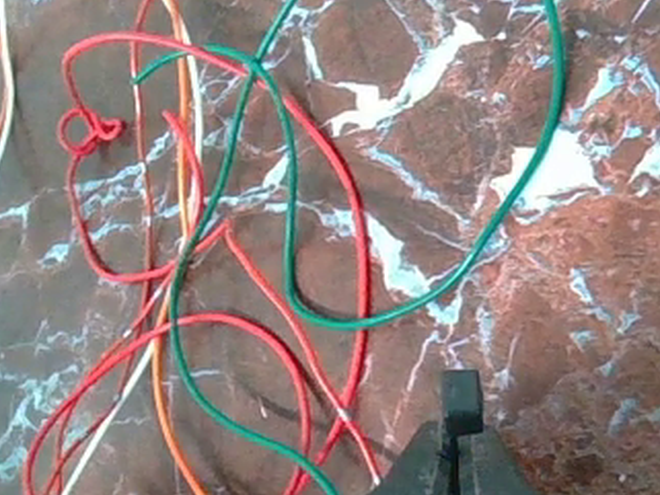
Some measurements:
Give me the depth of the surface at (60, 366).
258 mm
Depth of the surface at (504, 159) from the viewer?
160 mm
So is the surface at (560, 40) further from the camera than 90 mm, would you say?
Yes
Depth difference? the surface at (196, 411) vs. the surface at (418, 175).
36 mm
depth from camera for the surface at (451, 257)
165 mm
What's the spatial distance between the surface at (196, 411) and the surface at (60, 366)?
67 mm
Let me check the distance from the surface at (418, 175) to the surface at (560, 40).
41 mm
From this vantage point, how far off is the surface at (467, 128)?
168 mm
